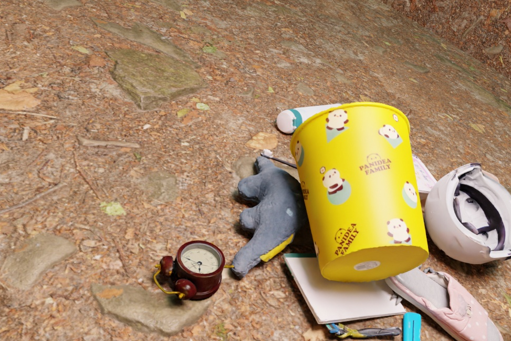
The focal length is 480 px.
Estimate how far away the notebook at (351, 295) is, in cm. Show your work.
Edge pixels: (286, 265), (405, 309)
True size parallel to the image plane ≈ 23.1 cm
Size in the image = √((405 - 286)² + (309 - 265)²) = 127 px
Distance from the camera = focal length · true size / size in the image = 480 · 23.1 / 127 = 87.3 cm
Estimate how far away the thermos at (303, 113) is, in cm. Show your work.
Edge pixels: (285, 133), (338, 103)
True size parallel to the image plane ≈ 16.4 cm
Size in the image = √((338 - 285)² + (133 - 103)²) = 61 px
Distance from the camera = focal length · true size / size in the image = 480 · 16.4 / 61 = 129.0 cm
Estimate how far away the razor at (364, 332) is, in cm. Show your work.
Edge pixels: (327, 329), (401, 333)
True size parallel to the image plane ≈ 12.4 cm
Size in the image = √((401 - 327)² + (333 - 329)²) = 74 px
Distance from the camera = focal length · true size / size in the image = 480 · 12.4 / 74 = 80.4 cm
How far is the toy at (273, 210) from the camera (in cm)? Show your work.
Edge pixels: (258, 156), (251, 269)
True size parallel to the image plane ≈ 21.9 cm
Size in the image = √((258 - 251)² + (269 - 156)²) = 113 px
Distance from the camera = focal length · true size / size in the image = 480 · 21.9 / 113 = 93.0 cm
